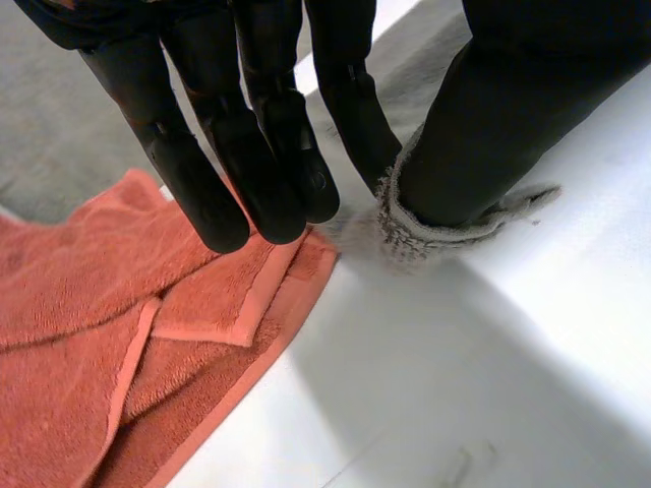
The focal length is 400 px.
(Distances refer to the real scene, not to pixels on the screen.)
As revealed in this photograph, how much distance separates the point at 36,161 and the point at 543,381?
618 millimetres

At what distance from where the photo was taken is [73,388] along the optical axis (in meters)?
0.252

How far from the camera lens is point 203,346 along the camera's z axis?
9.34 inches

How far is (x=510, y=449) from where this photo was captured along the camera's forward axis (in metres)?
0.150

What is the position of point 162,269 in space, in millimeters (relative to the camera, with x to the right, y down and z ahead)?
(-117, 16, 284)

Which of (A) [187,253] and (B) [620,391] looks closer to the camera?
(B) [620,391]

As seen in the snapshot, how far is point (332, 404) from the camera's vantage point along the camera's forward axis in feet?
0.633

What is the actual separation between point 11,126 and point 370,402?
56.7 centimetres

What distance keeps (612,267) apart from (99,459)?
0.907 feet

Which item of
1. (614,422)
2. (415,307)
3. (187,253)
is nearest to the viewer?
(614,422)

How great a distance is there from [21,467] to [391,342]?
0.734ft

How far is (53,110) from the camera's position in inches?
19.96

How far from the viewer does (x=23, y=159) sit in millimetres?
517

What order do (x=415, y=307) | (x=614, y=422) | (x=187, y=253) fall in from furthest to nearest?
(x=187, y=253) > (x=415, y=307) > (x=614, y=422)

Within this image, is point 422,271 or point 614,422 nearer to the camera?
point 614,422

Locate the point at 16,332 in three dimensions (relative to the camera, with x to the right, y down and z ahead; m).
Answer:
(-0.227, 0.063, 0.290)

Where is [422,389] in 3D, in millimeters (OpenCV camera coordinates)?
(43, 64, 178)

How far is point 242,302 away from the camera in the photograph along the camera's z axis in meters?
0.242

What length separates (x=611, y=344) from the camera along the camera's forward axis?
6.15 inches

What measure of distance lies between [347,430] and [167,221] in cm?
23.2

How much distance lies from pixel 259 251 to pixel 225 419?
0.344 feet

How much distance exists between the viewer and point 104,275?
0.304 m
